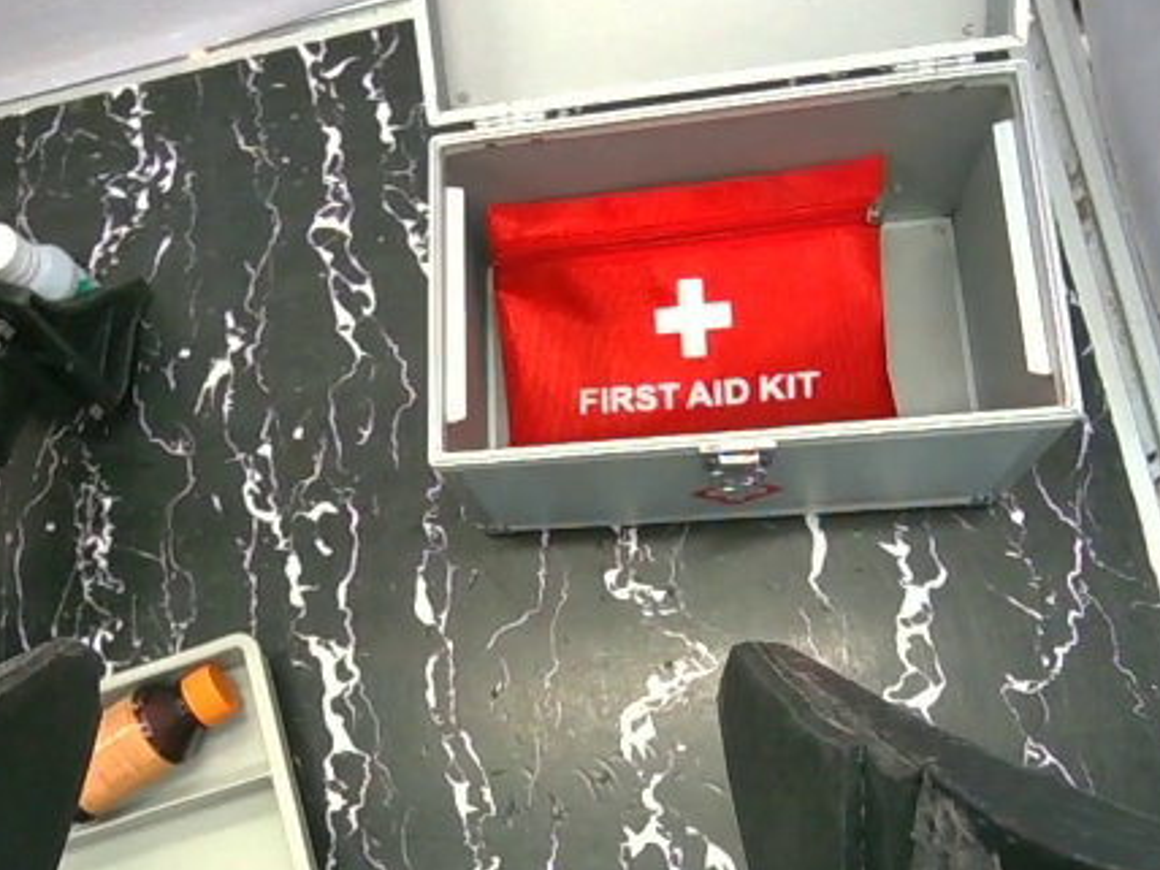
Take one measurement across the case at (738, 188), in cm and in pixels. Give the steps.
Physical size ~ 25.1 cm
Endpoints: (433, 206), (1036, 172)
Apparent size = sqrt((1036 - 433)**2 + (206 - 172)**2) = 604 px
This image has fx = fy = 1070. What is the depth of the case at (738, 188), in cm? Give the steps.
Depth = focal length * physical size / apparent size = 1070 * 25.1 / 604 = 44.5 cm
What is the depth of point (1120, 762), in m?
0.471
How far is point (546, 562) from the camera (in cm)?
54.7
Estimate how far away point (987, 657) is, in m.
0.493
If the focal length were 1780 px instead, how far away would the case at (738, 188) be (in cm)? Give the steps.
Depth = focal length * physical size / apparent size = 1780 * 25.1 / 604 = 74.0 cm
